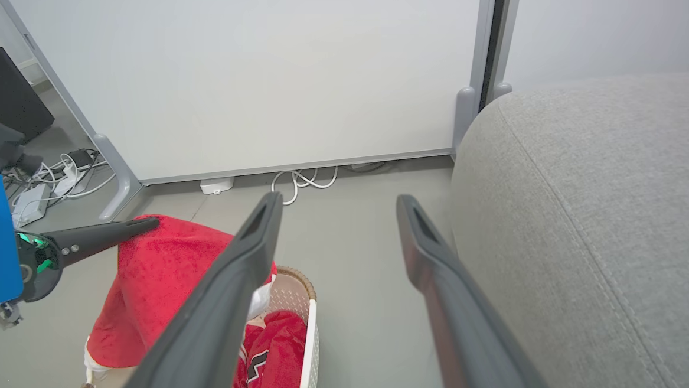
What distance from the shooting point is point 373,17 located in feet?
1.826

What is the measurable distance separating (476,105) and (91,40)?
2.873 ft

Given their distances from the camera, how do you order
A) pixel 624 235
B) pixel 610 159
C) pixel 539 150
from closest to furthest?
pixel 624 235 < pixel 610 159 < pixel 539 150

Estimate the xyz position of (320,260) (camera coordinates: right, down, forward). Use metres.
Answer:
(-0.055, 0.147, 0.638)

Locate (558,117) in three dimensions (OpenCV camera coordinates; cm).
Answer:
(23.2, -8.3, 30.8)

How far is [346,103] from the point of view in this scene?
67.6 cm

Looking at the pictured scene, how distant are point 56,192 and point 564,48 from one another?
1.583m

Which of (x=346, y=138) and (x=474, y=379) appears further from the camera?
(x=346, y=138)

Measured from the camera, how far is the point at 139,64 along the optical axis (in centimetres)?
62.2

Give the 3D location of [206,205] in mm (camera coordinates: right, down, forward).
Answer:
(-404, 33, 837)

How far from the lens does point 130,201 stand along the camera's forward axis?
857mm

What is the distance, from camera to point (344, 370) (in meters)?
0.469

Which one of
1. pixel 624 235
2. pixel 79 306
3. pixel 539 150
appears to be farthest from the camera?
pixel 79 306

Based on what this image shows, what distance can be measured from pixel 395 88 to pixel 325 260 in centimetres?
41.7

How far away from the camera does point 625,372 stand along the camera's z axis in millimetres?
155

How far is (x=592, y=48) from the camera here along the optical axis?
0.577 m

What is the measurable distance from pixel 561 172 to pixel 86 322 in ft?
2.870

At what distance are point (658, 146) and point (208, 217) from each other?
2.839 ft

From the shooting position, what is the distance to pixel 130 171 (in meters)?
0.826

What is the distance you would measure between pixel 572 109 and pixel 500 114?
0.081m

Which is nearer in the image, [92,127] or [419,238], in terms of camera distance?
[419,238]

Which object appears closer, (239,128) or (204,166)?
(239,128)

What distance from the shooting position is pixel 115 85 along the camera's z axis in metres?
0.655
